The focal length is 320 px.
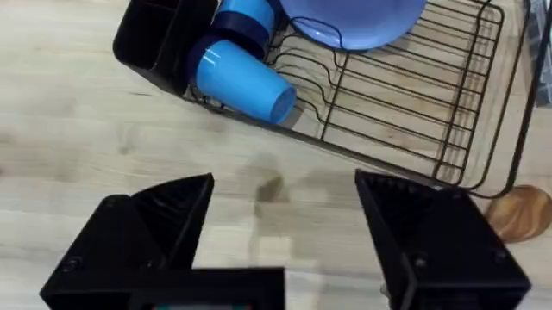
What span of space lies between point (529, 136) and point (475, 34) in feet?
0.543

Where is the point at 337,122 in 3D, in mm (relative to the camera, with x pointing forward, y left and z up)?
(452, -83, 40)

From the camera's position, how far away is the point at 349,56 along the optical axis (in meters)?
0.465

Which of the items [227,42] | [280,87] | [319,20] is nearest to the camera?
[280,87]

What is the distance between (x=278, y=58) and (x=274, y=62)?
0.012 meters

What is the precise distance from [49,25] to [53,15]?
16mm

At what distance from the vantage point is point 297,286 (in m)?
0.422

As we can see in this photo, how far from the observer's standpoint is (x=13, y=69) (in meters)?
0.475

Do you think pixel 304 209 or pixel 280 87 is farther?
pixel 304 209

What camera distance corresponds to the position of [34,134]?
0.460m

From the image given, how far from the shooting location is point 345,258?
0.426m

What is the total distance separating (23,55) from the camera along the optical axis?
0.478 meters

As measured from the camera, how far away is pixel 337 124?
0.452 meters

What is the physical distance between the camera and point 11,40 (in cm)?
48.2

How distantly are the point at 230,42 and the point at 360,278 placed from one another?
347 mm

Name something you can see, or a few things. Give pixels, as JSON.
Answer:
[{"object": "black wire rack", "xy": [405, 103]}]

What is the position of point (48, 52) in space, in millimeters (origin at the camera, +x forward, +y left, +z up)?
(478, 351, 149)

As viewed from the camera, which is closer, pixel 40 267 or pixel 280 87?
pixel 280 87
